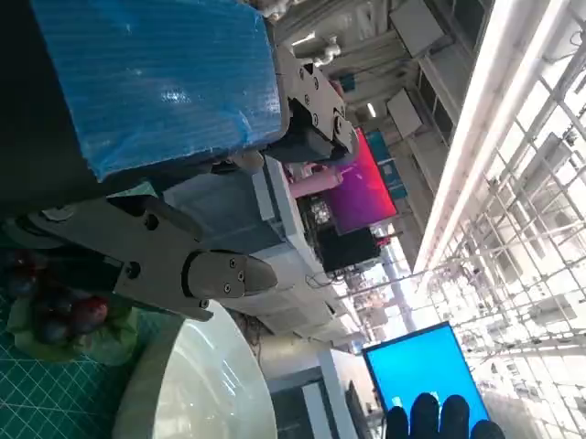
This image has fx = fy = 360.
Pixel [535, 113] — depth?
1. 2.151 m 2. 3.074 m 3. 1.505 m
2
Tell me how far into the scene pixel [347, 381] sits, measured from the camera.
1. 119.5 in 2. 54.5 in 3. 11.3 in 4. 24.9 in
2
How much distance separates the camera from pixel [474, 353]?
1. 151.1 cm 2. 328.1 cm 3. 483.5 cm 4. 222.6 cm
3
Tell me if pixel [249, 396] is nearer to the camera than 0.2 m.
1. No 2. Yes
1
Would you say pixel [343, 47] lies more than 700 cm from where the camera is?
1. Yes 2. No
2
